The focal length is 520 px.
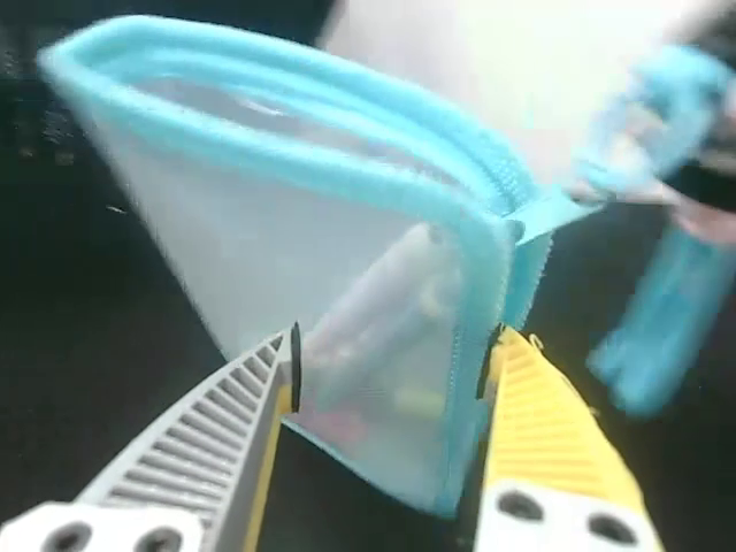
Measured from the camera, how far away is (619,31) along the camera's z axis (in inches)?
27.82

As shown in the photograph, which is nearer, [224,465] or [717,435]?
[224,465]

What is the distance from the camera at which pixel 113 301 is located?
1.194 ft

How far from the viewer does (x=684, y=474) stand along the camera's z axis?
0.340 metres

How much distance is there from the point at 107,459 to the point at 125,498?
0.222 meters

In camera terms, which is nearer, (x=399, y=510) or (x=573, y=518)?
(x=573, y=518)

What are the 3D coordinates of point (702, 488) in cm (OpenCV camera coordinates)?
(22.1, 14.0, 33.3)

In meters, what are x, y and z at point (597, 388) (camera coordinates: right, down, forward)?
(0.179, 0.088, 0.389)

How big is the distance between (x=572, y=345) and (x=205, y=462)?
39.1cm

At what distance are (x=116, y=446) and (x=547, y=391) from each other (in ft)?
0.816

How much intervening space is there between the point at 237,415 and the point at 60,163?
1.593 ft

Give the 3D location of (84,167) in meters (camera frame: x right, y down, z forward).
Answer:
(-0.257, -0.097, 0.498)

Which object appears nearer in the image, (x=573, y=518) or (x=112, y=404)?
(x=573, y=518)

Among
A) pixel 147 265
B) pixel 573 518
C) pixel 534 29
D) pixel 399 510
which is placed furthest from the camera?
pixel 534 29

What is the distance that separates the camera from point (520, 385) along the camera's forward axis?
108 millimetres

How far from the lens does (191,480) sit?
0.087 meters

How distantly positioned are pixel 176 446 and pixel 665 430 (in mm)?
381

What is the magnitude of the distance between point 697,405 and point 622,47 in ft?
1.703

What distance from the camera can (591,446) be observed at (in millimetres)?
89

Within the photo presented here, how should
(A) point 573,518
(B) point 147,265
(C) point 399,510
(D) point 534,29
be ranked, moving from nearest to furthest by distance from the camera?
(A) point 573,518 → (C) point 399,510 → (B) point 147,265 → (D) point 534,29

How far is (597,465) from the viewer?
0.085 meters

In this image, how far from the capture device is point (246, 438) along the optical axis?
0.319 feet

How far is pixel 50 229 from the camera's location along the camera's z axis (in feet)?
1.359
